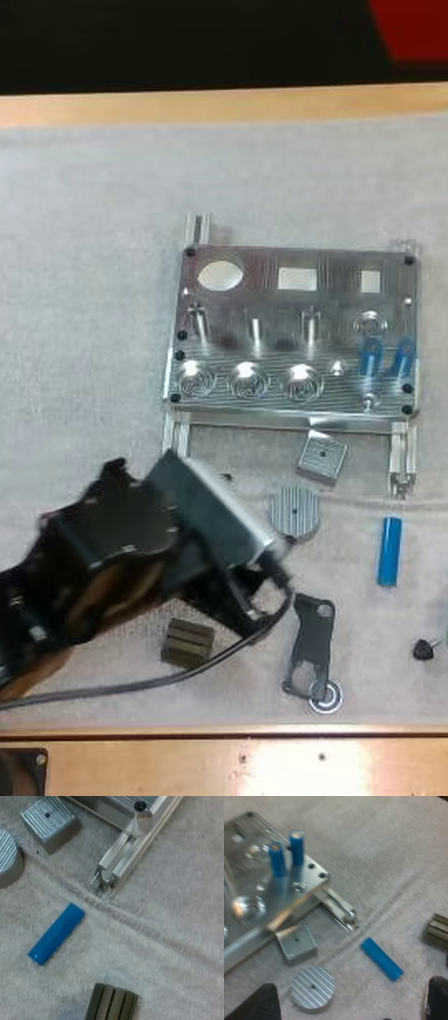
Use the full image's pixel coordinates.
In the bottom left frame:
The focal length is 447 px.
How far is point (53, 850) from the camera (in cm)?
44.3
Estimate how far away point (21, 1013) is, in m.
0.418
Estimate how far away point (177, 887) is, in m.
0.430
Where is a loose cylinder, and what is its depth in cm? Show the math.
Pixel: (57, 934)
Opposite edges: (34, 961), (79, 908)
Size in pixels = √((79 - 34)² + (961 - 908)²) = 70 px
Actual size ≈ 6.6 cm
Depth = focal length × actual size / size in pixels = 447 × 6.6 / 70 = 42.1 cm
